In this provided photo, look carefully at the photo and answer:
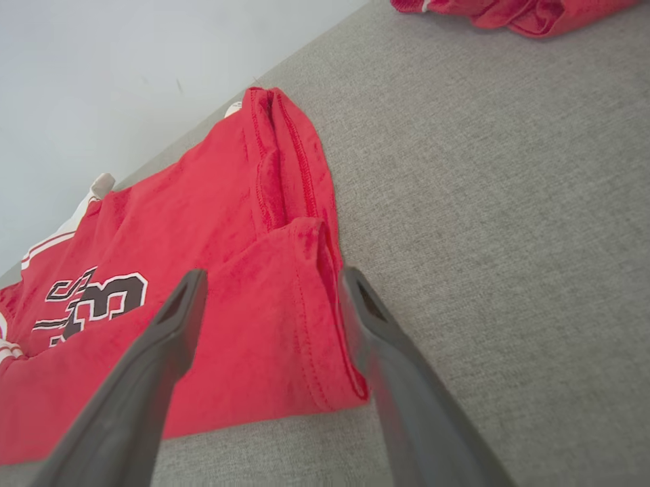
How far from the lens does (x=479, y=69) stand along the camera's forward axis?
0.198 m

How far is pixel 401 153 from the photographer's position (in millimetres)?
189

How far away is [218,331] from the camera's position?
17.4cm

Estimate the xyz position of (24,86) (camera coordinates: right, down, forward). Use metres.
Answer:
(-0.440, -0.233, 0.444)

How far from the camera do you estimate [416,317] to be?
141 millimetres

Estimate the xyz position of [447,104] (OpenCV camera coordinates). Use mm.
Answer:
(66, -75, 194)

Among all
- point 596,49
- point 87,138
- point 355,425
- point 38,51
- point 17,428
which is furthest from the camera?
point 87,138

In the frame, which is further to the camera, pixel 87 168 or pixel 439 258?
pixel 87 168

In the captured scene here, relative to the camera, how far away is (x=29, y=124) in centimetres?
48.1

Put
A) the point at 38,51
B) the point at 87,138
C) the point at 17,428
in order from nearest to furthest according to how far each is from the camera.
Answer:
1. the point at 17,428
2. the point at 38,51
3. the point at 87,138

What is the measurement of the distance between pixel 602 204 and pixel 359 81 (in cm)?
16.7

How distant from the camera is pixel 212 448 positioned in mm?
146

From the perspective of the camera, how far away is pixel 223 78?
1.659 feet

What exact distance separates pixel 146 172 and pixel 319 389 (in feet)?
1.093

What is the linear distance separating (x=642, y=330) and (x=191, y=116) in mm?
579

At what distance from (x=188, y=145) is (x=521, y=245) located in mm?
315

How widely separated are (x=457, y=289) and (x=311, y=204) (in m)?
0.090

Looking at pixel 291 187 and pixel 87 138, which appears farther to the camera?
pixel 87 138

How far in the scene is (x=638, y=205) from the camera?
13.1 cm

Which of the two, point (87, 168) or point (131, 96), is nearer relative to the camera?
point (131, 96)

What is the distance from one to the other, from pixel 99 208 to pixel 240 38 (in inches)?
12.20

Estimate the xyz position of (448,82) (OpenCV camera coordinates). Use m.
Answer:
(0.069, -0.091, 0.203)

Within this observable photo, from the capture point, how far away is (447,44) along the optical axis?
0.223 m
